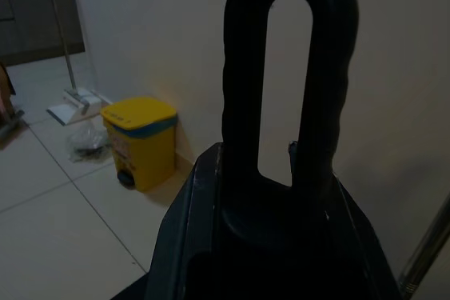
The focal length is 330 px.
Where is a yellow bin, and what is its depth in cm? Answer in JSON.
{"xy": [140, 124], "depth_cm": 94.7}
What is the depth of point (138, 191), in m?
1.045
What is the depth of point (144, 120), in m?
0.968
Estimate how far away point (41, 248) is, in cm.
84.8
